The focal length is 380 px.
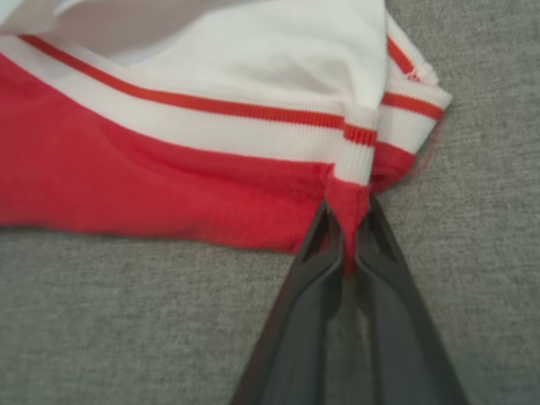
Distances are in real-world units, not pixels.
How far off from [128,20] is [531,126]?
0.408 ft

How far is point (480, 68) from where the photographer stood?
0.09 meters

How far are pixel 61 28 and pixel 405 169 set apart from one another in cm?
11.8

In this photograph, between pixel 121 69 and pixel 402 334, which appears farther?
pixel 121 69

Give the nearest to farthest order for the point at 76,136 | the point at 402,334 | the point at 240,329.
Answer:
the point at 402,334 < the point at 240,329 < the point at 76,136

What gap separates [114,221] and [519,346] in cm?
10.7

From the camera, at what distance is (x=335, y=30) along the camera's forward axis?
105mm

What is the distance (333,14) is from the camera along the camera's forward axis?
4.27 inches

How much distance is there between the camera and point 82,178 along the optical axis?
0.12 meters

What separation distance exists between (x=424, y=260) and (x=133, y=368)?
0.08 meters

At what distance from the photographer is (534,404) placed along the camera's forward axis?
7.1 centimetres

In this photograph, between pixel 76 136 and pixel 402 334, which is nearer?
pixel 402 334

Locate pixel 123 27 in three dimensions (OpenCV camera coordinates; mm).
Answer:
(-47, -57, 126)

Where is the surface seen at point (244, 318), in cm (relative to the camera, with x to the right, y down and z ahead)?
(-0.6, 2.8, 9.6)

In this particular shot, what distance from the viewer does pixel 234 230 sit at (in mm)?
101

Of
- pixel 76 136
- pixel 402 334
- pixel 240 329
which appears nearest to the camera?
pixel 402 334

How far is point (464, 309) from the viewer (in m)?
0.08

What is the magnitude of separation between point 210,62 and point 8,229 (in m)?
0.08

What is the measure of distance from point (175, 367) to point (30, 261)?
0.196 feet

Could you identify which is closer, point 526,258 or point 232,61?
point 526,258

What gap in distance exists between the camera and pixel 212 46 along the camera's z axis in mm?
117

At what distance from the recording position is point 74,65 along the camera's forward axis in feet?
0.43

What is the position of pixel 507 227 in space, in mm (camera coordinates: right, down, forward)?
(55, 6, 80)
